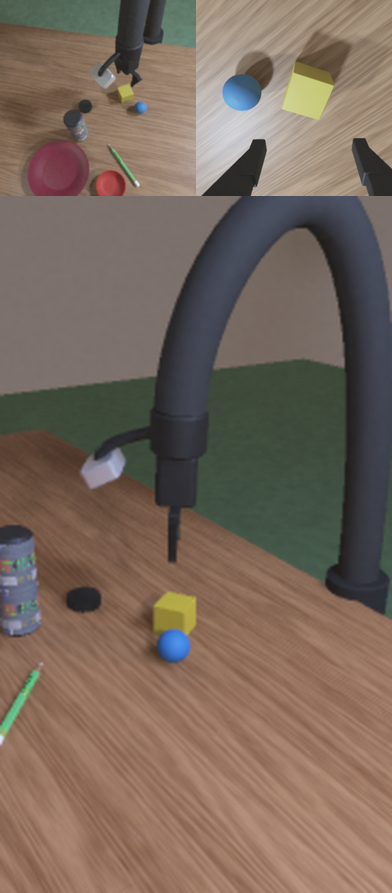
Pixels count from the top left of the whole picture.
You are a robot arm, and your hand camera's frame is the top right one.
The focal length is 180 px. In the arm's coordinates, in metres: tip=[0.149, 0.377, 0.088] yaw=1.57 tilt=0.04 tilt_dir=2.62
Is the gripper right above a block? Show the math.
Block: pixel (308, 91)
Where the gripper would land: (307, 96)
Gap right in the image ≈ 0.001 m
Gap up in the image ≈ 0.005 m
Image right, in the arm's axes = (cos(yaw), sin(yaw)) = (cos(1.57), sin(1.57)) = (0.001, 1.000)
Image up, in the arm's axes = (-sin(yaw), cos(yaw)) = (-1.000, 0.001)
Move = gap right × image right + gap up × image up = 0.001 × (0.001, 1.000) + 0.005 × (-1.000, 0.001) = (-0.005, 0.001) m
Goal = tip + move = (0.149, 0.377) + (-0.005, 0.001) = (0.144, 0.378) m
Distance to move = √((-0.005)² + 0.001²) = 0.005 m
Lined up (within 0.02 m)? 0.005 < 0.02, so yes
